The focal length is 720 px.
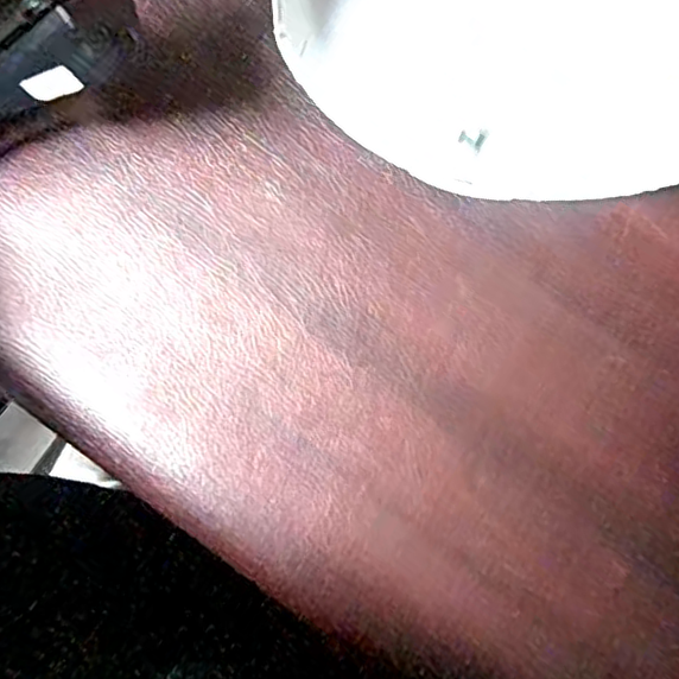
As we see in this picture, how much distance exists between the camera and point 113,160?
349 mm

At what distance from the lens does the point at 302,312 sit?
1.129 feet

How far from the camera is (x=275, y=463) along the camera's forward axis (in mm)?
341

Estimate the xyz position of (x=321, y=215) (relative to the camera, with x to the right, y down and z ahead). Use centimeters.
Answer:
(-0.9, -6.1, 34.7)

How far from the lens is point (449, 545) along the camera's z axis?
0.344 m

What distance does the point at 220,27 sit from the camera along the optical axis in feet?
1.149

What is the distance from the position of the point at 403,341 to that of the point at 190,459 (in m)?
0.111

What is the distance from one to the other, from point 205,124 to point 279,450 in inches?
6.36

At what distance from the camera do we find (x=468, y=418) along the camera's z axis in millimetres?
343

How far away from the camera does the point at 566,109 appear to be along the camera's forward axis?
0.311 m

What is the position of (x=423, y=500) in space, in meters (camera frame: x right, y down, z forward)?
(0.038, 0.072, 0.342)

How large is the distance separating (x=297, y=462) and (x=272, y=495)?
0.059ft

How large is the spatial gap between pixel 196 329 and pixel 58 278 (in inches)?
2.77

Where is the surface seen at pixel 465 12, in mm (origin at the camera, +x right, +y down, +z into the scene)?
(52, -135, 281)

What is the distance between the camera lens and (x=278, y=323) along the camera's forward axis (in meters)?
0.345

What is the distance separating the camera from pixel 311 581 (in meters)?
0.343

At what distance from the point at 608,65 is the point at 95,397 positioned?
0.271 m

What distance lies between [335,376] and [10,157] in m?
0.190
